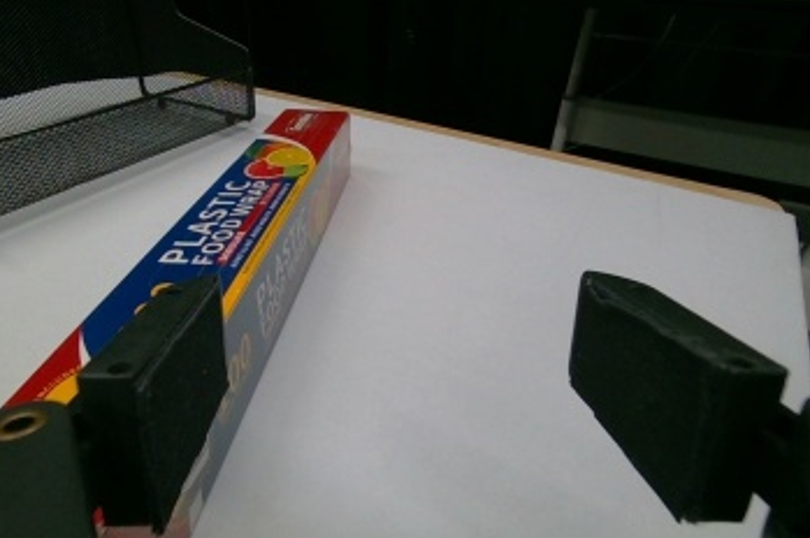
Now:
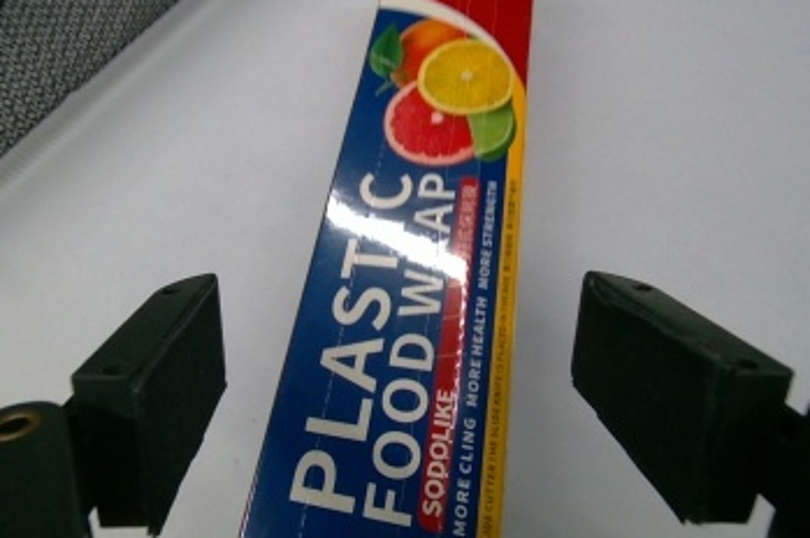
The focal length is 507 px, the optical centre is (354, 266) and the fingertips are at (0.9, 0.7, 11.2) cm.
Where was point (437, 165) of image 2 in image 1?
[264, 178]
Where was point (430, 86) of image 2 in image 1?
[271, 159]
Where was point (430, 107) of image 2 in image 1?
[268, 164]
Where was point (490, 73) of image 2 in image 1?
[301, 155]
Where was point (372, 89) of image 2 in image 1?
[243, 160]
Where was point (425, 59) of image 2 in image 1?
[272, 152]
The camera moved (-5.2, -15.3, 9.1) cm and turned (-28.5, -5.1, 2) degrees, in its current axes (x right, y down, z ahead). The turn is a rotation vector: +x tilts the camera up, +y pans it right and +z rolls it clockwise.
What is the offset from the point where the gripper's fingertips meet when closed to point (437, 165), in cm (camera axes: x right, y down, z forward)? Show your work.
Match in image 1: (264, 178)
Lens distortion: small
Corrected for the turn = (264, 178) rotated by (28.5, 5.1, -2) degrees = (285, -128)
Shift in y = -128 - 165 = -293 px
Pixels from centre = -128 - 266 = -394 px
Depth = (focal length * move down - pixels from centre * move ahead) / shift = (507 * (-15.3) - (-394) * 9.1) / (-293) = (-7757.1 - (-3585.4)) / (-293) = -4171.7 / (-293) = 14.2 cm
Right of the camera = (x - centre x) * depth / focal length = (437 - 354) * 14.2 / 507 = 2.3 cm
Down from the camera = (y - centre y) * depth / focal length = (165 - 266) * 14.2 / 507 = -2.8 cm
Offset = (right, down, depth) - fingertips = (2.3, -2.8, 14.2) - (0.9, 0.7, 11.2) = (1.4, -3.5, 3.0) cm
If I closed now, would that point be between the fingertips? no
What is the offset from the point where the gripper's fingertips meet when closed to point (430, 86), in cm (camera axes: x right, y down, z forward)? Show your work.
Match in image 1: (271, 159)
Lens distortion: small
Corrected for the turn = (271, 159) rotated by (28.5, 5.1, -2) degrees = (291, -158)
Shift in y = -158 - 86 = -244 px
Pixels from centre = -158 - 266 = -424 px
Depth = (focal length * move down - pixels from centre * move ahead) / shift = (507 * (-15.3) - (-424) * 9.1) / (-244) = (-7757.1 - (-3858.4)) / (-244) = -3898.7 / (-244) = 16.0 cm
Right of the camera = (x - centre x) * depth / focal length = (430 - 354) * 16.0 / 507 = 2.4 cm
Down from the camera = (y - centre y) * depth / focal length = (86 - 266) * 16.0 / 507 = -5.7 cm
Offset = (right, down, depth) - fingertips = (2.4, -5.7, 16.0) - (0.9, 0.7, 11.2) = (1.5, -6.4, 4.8) cm
If I closed now, would that point be between the fingertips? no
